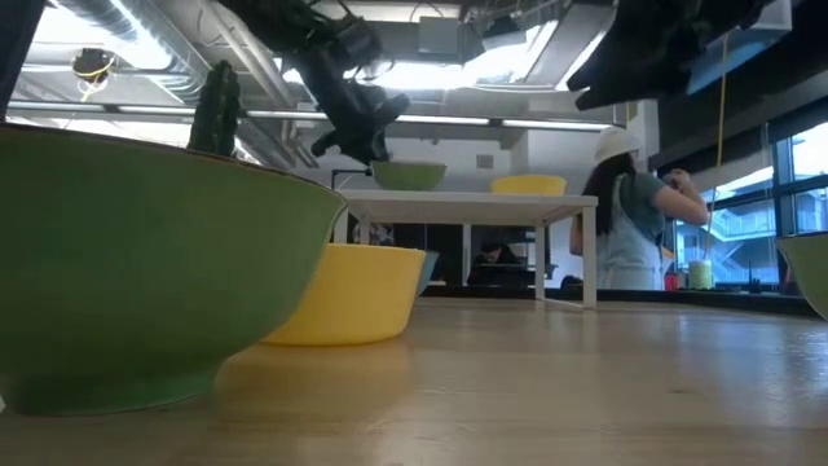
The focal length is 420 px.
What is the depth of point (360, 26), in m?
0.625
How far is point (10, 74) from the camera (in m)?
0.413
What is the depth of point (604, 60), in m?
0.347
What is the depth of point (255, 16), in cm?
54.5
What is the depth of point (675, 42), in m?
0.344
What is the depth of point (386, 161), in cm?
67.0
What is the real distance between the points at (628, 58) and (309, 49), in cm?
41.2
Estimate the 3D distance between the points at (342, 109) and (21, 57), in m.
0.345
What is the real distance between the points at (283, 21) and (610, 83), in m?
0.408
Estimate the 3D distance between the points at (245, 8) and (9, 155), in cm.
30.7
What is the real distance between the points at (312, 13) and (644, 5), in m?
0.419
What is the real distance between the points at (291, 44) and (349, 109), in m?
0.114
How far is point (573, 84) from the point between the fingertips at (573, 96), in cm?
2.8
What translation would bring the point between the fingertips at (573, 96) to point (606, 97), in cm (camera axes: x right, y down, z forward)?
3.4, -0.2, 0.9
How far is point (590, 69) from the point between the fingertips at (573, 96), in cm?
3.8
